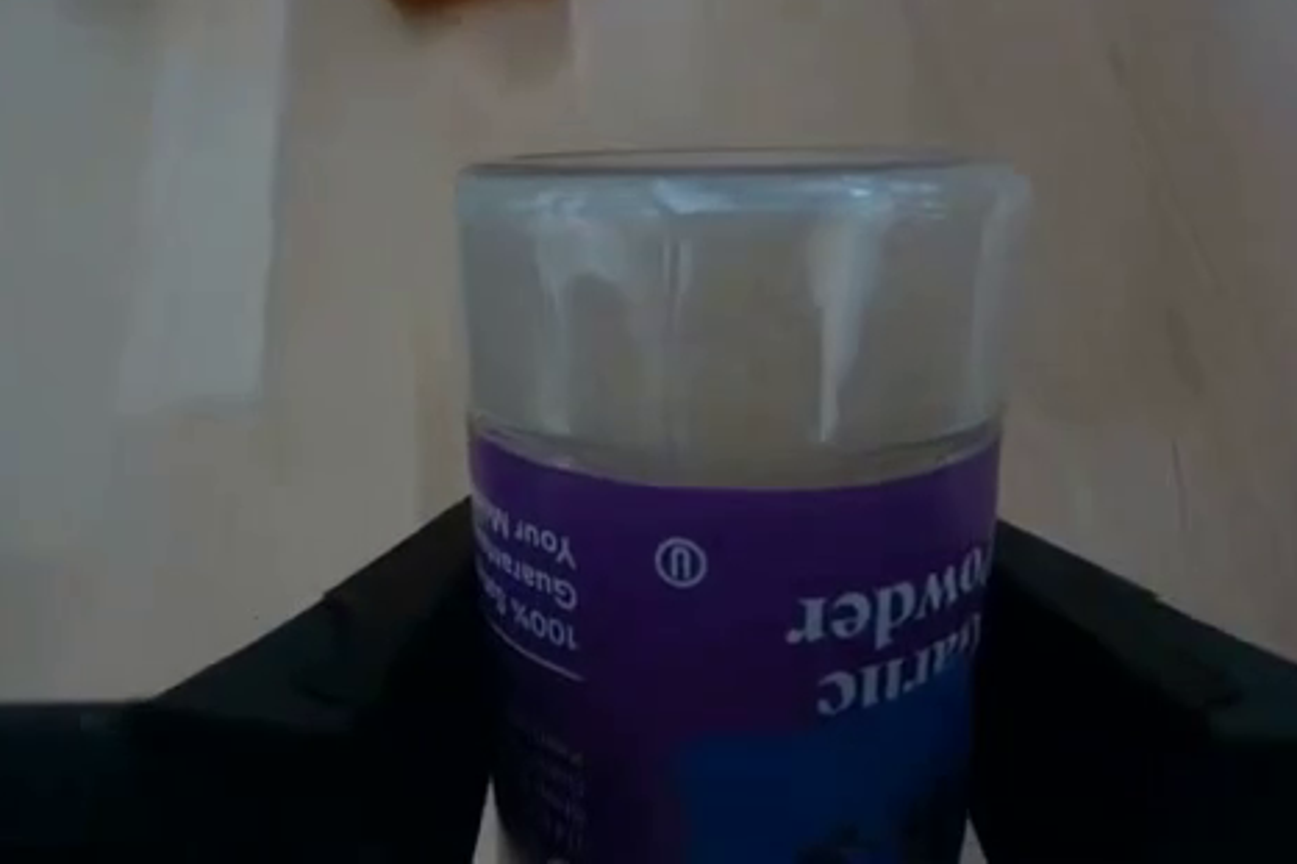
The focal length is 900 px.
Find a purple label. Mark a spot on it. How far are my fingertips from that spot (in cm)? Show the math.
Where the fingertips would meet: pixel (709, 522), depth ≈ 10.9 cm
Purple label: pixel (734, 626), depth ≈ 6.3 cm
Forward = object depth - fingertip depth = 6.3 - 10.9 = -4.6 cm
Right of the fingertips ≈ -0.3 cm
Down from the fingertips ≈ 0.0 cm
Total distance = √(forward² + right² + down²) = √((-4.6)² + (-0.3)² + 0.0²) = 4.6 cm
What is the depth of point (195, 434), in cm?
23.1
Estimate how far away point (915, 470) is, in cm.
6.3
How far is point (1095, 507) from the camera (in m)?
0.184
